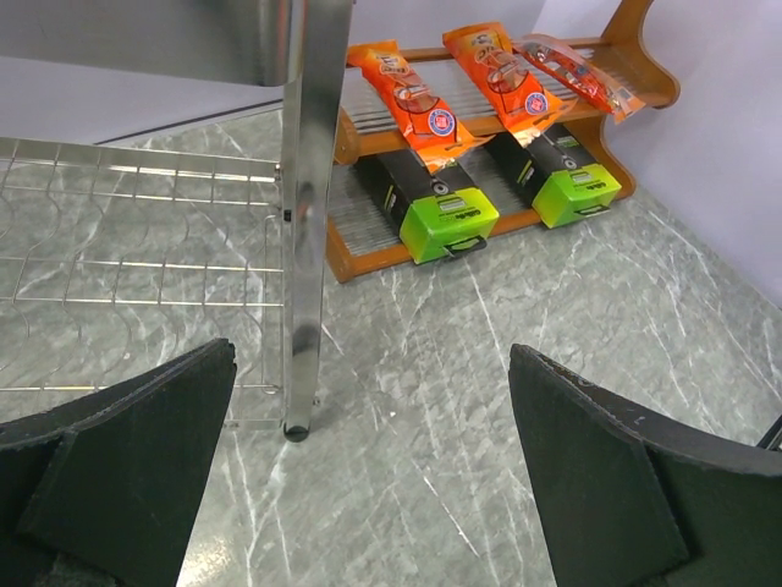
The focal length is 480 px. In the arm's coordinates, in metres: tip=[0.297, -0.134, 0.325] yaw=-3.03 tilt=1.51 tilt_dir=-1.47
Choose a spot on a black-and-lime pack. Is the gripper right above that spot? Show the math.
Black-and-lime pack: at (444, 217)
Spot straight below the gripper: (304, 531)
Error right in the picture ≈ 0.111 m
Error up in the picture ≈ 0.306 m
Picture right, in the arm's axes = (cos(yaw), sin(yaw)) = (cos(-3.03), sin(-3.03)) = (-0.994, -0.111)
Picture up, in the arm's axes = (-sin(yaw), cos(yaw)) = (0.111, -0.994)
Move = error right × picture right + error up × picture up = 0.111 × (-0.994, -0.111) + 0.306 × (0.111, -0.994) = (-0.076, -0.316) m
Target = tip + move = (0.297, -0.134) + (-0.076, -0.316) = (0.221, -0.450) m
Distance to move = √((-0.076)² + (-0.316)²) = 0.325 m
Lined up (within 0.02 m)? 0.325 ≥ 0.02, so no
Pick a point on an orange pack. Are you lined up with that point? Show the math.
Orange pack: at (428, 122)
Spot straight below the gripper: (304, 531)
Error right in the picture ≈ 0.063 m
Error up in the picture ≈ 0.310 m
Picture right, in the arm's axes = (cos(yaw), sin(yaw)) = (cos(-3.03), sin(-3.03)) = (-0.994, -0.111)
Picture up, in the arm's axes = (-sin(yaw), cos(yaw)) = (0.111, -0.994)
Move = error right × picture right + error up × picture up = 0.063 × (-0.994, -0.111) + 0.310 × (0.111, -0.994) = (-0.028, -0.315) m
Target = tip + move = (0.297, -0.134) + (-0.028, -0.315) = (0.269, -0.449) m
Distance to move = √((-0.028)² + (-0.315)²) = 0.316 m
Lined up (within 0.02 m)? 0.316 ≥ 0.02, so no
